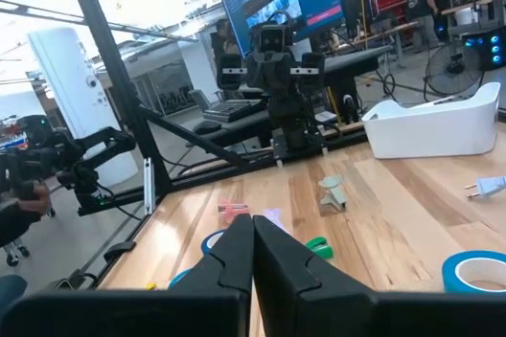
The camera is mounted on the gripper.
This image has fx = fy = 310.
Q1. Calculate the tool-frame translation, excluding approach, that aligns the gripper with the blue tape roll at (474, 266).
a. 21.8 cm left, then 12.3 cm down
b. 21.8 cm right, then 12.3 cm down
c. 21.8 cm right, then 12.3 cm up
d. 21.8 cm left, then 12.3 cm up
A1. b.

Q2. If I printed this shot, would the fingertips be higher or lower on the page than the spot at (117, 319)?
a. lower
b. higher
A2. b.

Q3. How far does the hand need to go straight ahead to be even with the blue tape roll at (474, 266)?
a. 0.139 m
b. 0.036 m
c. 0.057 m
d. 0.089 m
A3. a.

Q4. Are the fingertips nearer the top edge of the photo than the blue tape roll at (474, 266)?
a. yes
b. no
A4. a.

